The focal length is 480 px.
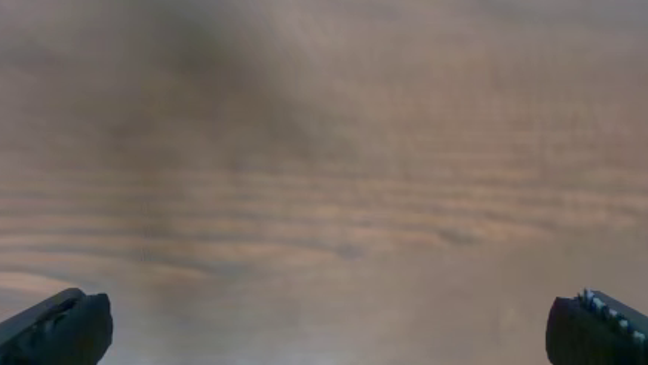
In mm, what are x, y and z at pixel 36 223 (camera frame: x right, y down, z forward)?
(-172, 24, 292)

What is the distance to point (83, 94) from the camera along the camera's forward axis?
12.48 inches

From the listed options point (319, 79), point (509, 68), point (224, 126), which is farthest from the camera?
point (509, 68)

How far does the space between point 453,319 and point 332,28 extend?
23.9cm

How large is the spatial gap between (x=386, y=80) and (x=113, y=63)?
0.202 metres

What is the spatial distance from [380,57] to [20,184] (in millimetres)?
268

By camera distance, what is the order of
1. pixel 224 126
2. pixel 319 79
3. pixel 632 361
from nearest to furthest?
pixel 632 361 → pixel 224 126 → pixel 319 79

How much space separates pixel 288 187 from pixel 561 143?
0.247 metres

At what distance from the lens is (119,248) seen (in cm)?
30.1

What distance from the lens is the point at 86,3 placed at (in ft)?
1.089

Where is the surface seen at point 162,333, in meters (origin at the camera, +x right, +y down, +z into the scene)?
(-0.097, 0.090, 0.297)

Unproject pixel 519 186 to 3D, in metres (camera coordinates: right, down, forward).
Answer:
(0.160, 0.003, 0.391)

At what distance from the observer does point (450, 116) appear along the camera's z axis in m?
0.389

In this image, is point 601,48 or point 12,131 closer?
point 12,131

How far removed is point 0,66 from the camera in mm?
308

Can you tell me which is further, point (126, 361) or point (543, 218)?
point (543, 218)

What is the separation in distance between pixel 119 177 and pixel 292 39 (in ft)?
0.532

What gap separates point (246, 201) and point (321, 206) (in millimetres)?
52

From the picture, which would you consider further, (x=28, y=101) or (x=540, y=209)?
(x=540, y=209)

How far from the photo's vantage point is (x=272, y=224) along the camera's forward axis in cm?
33.0

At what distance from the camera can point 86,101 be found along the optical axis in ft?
1.039

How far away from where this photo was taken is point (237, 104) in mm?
344

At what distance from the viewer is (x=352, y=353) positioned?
323 millimetres
